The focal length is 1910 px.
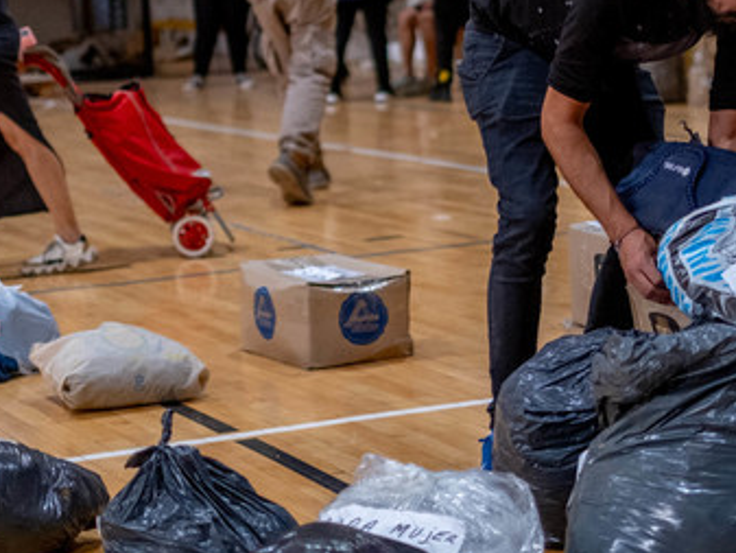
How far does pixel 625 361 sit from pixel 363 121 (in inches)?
364

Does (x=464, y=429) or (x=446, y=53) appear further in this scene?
(x=446, y=53)

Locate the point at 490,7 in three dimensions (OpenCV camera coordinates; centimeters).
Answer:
(25, -55, 386)

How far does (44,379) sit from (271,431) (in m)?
0.87

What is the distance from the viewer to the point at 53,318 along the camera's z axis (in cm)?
556

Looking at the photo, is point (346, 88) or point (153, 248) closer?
point (153, 248)

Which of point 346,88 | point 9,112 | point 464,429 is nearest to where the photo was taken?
point 464,429

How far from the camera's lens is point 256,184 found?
30.6 feet

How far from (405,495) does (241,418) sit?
1459 millimetres

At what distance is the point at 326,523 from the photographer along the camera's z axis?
285 cm

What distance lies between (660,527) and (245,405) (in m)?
1.91

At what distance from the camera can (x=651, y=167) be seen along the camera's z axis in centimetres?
365

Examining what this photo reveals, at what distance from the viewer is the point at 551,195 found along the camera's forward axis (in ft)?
12.7

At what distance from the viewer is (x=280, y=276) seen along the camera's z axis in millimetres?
5276

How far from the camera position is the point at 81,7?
2047 cm

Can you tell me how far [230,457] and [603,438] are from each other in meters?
1.25

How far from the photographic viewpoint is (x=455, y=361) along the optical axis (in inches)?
206

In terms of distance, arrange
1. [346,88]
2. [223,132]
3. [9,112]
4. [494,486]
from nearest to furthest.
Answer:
[494,486] < [9,112] < [223,132] < [346,88]

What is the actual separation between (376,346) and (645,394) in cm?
207

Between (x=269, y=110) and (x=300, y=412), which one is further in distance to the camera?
(x=269, y=110)

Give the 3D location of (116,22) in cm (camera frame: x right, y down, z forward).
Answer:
(-265, -267, 2009)

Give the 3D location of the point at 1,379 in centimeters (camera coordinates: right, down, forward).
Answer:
(-100, 28, 522)

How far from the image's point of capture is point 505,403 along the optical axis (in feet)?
11.8
